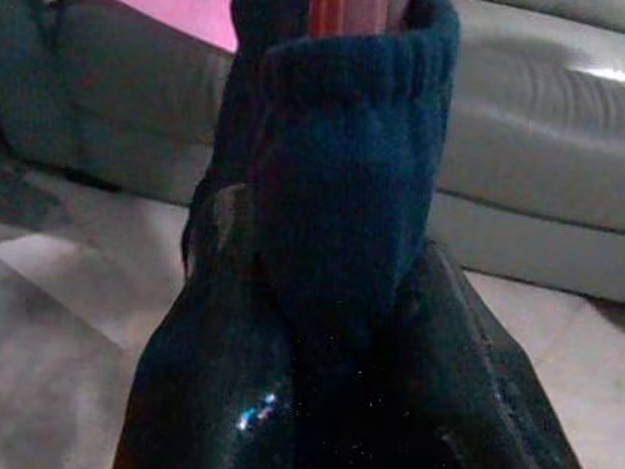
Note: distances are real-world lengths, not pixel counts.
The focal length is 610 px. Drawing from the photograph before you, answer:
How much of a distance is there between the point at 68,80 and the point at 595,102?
84.5cm

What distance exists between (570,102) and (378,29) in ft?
3.290

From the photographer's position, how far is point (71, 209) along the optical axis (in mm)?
1116

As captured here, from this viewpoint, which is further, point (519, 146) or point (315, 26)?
point (519, 146)

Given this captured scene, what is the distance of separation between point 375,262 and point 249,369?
0.052 ft

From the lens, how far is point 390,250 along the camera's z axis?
6.1cm

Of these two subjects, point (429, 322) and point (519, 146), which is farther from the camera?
point (519, 146)

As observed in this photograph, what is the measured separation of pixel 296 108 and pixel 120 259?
3.457 ft

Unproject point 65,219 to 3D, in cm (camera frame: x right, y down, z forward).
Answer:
(-45.7, -2.7, 109.4)

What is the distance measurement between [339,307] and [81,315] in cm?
98.1

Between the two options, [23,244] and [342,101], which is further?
[23,244]

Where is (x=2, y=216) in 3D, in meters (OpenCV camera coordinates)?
(-0.565, -0.032, 1.067)

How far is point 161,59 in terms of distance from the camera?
0.881m

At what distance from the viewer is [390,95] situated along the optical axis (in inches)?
2.27

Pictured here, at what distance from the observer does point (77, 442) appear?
32.55 inches

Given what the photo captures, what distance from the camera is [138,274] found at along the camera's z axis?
1.040 metres

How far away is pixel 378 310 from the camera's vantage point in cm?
6.3

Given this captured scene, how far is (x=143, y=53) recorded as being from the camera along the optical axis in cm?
87.8

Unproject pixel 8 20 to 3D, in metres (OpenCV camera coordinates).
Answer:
(-0.483, -0.339, 0.907)

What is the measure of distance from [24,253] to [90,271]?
120 millimetres

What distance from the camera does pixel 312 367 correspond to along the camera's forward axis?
0.211 ft
